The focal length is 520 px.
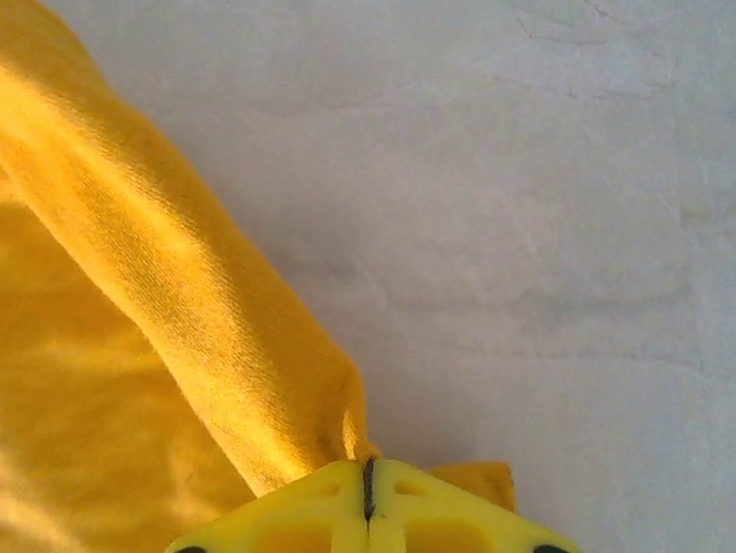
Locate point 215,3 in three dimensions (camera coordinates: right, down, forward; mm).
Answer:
(-39, -70, 136)

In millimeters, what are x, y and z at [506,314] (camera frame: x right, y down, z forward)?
(40, 11, 152)

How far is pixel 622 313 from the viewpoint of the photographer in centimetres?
15.6

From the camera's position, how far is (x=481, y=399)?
15.3 cm

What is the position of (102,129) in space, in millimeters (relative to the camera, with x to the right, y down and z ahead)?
(-61, -34, 120)

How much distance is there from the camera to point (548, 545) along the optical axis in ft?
0.20

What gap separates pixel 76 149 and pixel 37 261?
1.35 inches

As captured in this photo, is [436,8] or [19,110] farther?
[436,8]

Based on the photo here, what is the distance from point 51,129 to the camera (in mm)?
121

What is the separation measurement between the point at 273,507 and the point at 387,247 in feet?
0.28

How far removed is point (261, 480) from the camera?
129 mm

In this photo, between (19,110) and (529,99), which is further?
(529,99)

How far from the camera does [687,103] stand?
0.15 m

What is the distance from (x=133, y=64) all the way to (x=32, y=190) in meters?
0.04

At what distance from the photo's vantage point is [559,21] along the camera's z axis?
5.79 inches

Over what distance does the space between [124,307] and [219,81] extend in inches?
2.50

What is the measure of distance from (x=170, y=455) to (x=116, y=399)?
21mm

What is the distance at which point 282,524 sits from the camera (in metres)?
0.07

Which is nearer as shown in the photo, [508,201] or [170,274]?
[170,274]

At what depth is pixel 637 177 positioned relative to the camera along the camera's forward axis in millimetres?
154

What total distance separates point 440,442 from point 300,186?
3.29 inches
